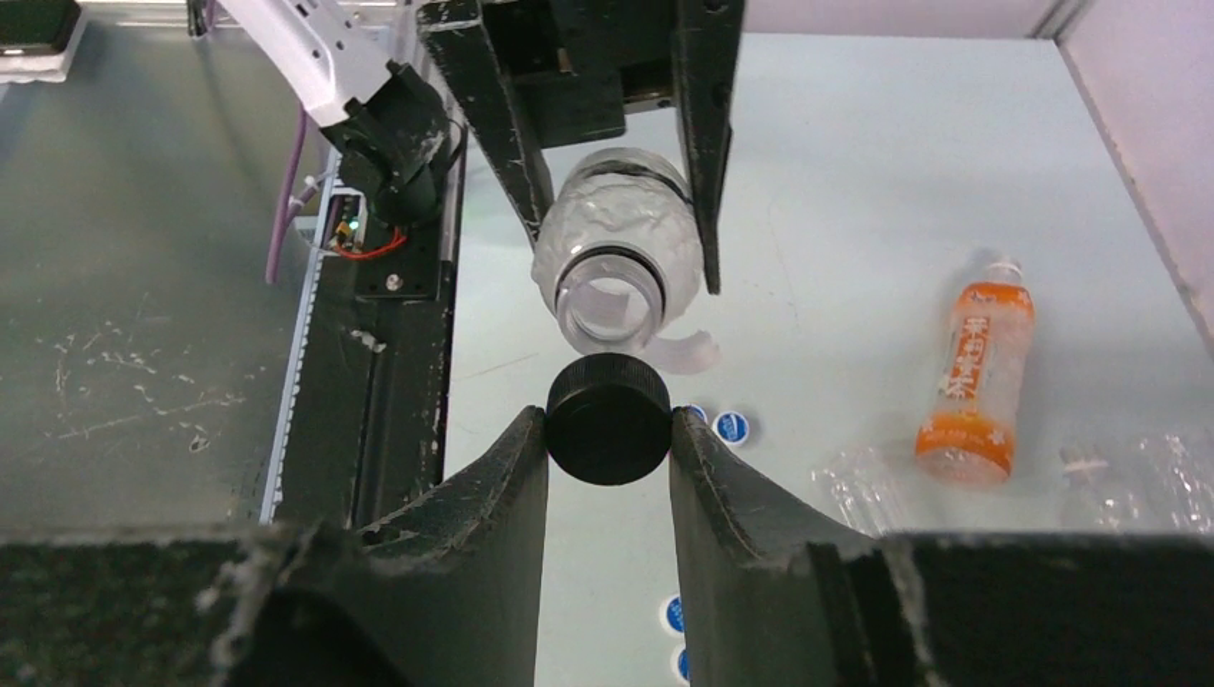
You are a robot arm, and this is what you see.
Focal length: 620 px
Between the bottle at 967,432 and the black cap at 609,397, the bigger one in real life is the bottle.
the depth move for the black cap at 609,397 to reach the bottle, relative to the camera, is farther
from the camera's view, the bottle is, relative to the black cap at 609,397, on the right.
